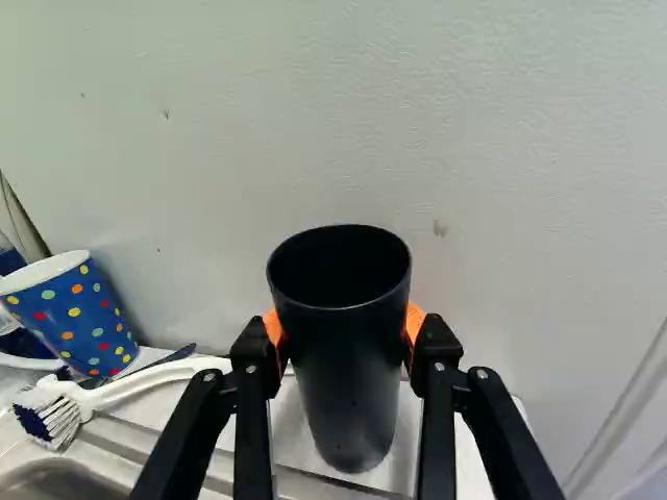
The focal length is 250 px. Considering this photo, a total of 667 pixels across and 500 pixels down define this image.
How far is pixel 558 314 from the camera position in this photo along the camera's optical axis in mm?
181

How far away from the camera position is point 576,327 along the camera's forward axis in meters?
0.182

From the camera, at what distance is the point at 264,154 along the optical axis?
7.17 inches

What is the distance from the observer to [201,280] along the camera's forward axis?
10.41 inches

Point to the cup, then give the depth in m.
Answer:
(348, 407), 0.133 m

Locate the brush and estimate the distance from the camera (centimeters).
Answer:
[157, 377], 27.1 centimeters

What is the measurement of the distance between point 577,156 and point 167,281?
370 mm

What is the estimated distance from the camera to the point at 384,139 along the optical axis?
0.158m

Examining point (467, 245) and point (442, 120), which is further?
point (467, 245)

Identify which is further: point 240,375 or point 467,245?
point 467,245

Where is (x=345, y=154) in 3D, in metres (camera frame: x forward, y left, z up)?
(0.168, -0.001, 0.071)

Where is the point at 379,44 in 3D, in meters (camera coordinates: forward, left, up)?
(0.137, -0.020, 0.120)

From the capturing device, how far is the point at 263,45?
150mm

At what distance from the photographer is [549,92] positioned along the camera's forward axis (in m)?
0.128

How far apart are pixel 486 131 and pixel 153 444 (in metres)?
0.364

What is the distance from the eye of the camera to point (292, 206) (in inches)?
7.71

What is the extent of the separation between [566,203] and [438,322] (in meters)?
0.108

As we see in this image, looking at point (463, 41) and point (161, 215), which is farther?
point (161, 215)

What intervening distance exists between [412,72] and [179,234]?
0.238m
